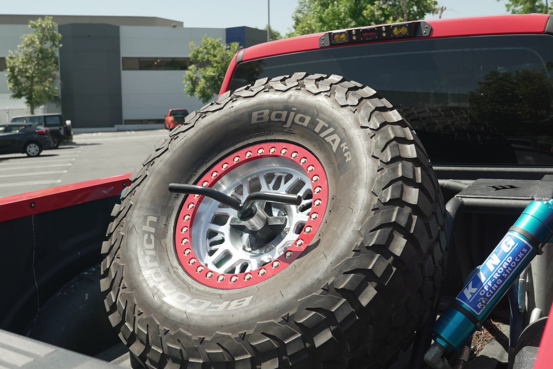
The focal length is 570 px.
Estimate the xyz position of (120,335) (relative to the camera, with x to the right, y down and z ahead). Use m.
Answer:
(-0.50, 0.49, 1.81)

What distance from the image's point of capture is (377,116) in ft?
6.11

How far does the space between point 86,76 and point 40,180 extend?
37126 mm

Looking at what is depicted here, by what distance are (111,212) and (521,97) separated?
1892mm

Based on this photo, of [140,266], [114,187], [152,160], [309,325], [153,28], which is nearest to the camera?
[309,325]

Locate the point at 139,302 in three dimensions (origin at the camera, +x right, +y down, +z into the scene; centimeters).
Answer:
(-42, 36, 174)

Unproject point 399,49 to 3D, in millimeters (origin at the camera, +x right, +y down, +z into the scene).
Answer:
(593, -648, 2736)

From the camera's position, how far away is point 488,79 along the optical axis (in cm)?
255

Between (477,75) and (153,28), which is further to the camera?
(153,28)

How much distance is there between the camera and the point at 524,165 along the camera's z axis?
8.24ft

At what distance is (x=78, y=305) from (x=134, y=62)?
2105 inches

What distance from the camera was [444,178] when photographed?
257 cm

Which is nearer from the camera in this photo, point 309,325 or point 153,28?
point 309,325

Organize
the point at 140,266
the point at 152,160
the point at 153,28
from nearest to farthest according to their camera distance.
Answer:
the point at 140,266, the point at 152,160, the point at 153,28

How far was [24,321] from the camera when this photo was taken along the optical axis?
2.36 metres

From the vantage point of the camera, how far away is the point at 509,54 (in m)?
2.50

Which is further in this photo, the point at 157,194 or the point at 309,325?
the point at 157,194

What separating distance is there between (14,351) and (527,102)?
2278mm

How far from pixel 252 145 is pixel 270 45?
1.26 m

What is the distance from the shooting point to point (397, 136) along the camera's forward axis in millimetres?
1777

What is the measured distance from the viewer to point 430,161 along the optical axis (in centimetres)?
215

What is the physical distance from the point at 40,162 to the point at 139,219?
22.3 meters

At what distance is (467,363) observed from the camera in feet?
5.65
